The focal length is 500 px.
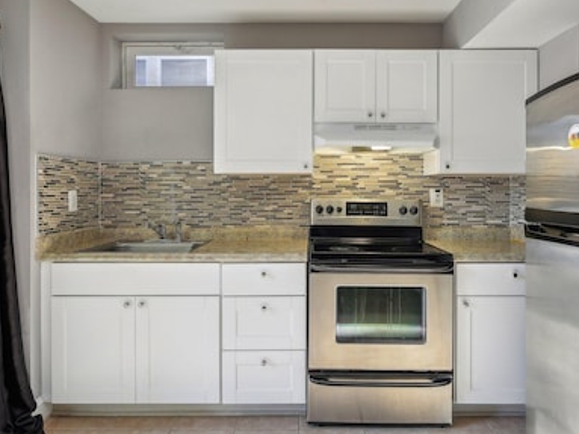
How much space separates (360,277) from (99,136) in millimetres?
1907

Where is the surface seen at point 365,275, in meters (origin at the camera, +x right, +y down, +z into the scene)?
(0.39, 0.30, 2.49)

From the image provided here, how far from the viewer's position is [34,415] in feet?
8.68

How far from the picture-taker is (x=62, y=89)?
287cm

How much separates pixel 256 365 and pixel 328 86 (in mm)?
1551

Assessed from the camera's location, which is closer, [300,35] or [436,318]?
[436,318]

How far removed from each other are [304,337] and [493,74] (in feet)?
5.86

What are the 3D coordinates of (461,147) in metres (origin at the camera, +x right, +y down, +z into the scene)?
(0.99, -0.40, 2.72)

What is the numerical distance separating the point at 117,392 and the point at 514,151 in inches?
97.7

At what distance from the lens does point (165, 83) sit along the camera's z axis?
3314mm

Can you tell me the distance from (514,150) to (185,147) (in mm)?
2016

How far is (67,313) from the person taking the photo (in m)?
2.71

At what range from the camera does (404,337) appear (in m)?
2.49

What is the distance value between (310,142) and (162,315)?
1198 millimetres

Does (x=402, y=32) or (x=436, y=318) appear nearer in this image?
(x=436, y=318)

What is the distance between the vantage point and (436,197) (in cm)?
305

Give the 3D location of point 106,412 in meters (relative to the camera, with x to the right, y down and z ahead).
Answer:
(-0.93, 1.01, 2.79)

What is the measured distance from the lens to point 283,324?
2602 mm

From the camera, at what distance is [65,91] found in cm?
289

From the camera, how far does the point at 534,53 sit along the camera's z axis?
263 cm
